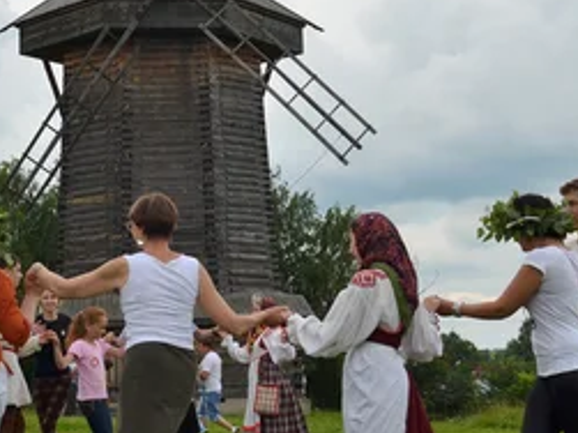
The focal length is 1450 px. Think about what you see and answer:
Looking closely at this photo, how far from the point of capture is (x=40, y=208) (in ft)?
142

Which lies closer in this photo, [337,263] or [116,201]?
[116,201]

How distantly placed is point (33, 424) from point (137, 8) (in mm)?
8457

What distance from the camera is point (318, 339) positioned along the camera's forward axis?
24.0 ft

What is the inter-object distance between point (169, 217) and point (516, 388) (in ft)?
102

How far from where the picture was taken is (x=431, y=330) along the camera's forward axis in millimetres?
7490

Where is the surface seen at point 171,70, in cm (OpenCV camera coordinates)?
(-233, -291, 2866)

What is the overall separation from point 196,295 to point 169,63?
71.6 ft

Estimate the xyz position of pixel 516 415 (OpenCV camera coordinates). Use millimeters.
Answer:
(4144, 3636, 27099)

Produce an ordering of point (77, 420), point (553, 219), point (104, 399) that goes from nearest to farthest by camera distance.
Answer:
point (553, 219) < point (104, 399) < point (77, 420)

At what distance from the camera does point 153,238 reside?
7.15 m

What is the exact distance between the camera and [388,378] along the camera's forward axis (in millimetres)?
7224

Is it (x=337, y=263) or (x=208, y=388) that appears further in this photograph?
(x=337, y=263)

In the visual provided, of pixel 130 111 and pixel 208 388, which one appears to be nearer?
pixel 208 388

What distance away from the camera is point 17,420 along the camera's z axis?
11.3 meters

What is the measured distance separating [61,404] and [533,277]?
219 inches

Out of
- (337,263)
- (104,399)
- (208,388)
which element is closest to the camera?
(104,399)

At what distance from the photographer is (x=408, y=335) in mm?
7441

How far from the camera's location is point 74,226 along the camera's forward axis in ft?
94.8

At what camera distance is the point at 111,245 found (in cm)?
2825

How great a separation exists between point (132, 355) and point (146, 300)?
28 centimetres

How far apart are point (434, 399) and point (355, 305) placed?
32595mm

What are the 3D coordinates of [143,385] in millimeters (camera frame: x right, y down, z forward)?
(-702, 819, 7000)
